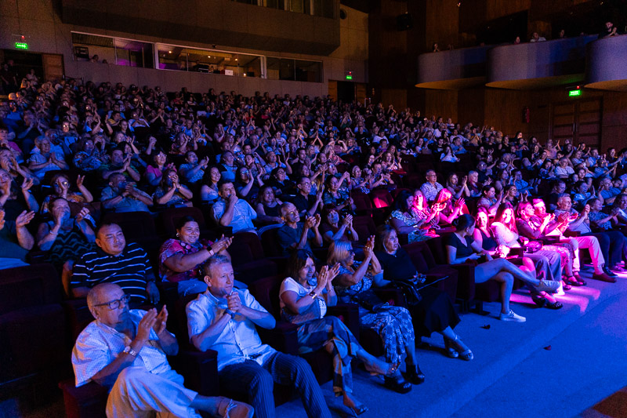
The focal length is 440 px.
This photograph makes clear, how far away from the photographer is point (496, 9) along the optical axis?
11.9 m

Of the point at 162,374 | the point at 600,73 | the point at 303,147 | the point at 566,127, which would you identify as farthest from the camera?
the point at 566,127

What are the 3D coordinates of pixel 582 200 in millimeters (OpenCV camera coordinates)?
(3286, -105, 5410)

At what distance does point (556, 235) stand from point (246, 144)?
12.1ft

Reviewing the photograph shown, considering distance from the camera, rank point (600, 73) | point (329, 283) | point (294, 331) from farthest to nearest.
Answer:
1. point (600, 73)
2. point (329, 283)
3. point (294, 331)

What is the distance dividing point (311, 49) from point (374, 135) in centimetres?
510

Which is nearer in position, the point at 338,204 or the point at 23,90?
the point at 338,204

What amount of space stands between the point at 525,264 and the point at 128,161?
3611 millimetres

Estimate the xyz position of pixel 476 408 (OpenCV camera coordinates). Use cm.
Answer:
(79, 96, 214)

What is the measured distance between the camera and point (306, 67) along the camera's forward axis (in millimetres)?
12656

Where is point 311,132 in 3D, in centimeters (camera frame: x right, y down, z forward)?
(-3, -135, 786)

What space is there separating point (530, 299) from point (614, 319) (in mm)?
574

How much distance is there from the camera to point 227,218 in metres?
3.41

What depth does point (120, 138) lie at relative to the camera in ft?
16.0

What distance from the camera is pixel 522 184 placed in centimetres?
644

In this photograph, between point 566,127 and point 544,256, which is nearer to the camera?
point 544,256

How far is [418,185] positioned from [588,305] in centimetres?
285

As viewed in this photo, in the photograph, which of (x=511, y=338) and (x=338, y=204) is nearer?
(x=511, y=338)

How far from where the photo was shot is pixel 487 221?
417cm

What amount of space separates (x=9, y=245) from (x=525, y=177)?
21.9 feet

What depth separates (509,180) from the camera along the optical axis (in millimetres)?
6262

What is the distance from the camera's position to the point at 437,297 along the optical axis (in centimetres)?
258

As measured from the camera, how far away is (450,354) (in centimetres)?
255
